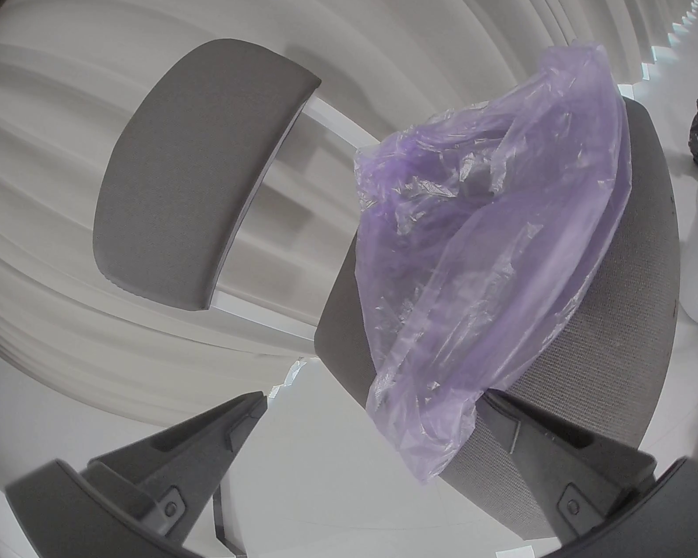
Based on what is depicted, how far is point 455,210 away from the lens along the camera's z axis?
185 mm

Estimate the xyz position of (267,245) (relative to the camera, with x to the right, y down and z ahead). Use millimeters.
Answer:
(-198, -81, 536)

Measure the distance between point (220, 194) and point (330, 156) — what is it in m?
0.25

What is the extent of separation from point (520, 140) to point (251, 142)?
30.4 cm

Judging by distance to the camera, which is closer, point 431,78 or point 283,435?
point 431,78

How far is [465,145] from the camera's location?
188mm

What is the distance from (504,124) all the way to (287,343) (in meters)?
0.90

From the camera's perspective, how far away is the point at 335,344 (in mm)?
296

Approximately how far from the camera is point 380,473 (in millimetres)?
588

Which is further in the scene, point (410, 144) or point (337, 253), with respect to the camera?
point (337, 253)

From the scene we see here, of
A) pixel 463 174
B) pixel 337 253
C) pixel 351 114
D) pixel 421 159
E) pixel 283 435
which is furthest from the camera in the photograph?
pixel 283 435

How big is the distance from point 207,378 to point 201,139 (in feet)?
4.11

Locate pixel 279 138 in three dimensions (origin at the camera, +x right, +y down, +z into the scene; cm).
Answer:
(-9.8, -19.6, 28.4)

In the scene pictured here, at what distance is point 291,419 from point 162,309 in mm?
874

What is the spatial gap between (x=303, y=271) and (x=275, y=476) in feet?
4.04

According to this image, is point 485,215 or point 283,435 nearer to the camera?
point 485,215

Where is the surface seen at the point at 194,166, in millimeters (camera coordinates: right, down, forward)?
(-195, -141, 237)

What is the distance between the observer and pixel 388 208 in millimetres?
243

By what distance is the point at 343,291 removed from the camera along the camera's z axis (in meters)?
0.33

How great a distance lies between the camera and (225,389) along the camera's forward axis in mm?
1187

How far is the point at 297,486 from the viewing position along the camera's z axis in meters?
0.83

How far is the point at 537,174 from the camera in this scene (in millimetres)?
128

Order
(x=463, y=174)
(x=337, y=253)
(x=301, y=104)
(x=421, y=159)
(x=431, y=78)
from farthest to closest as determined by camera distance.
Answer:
(x=337, y=253), (x=431, y=78), (x=301, y=104), (x=421, y=159), (x=463, y=174)
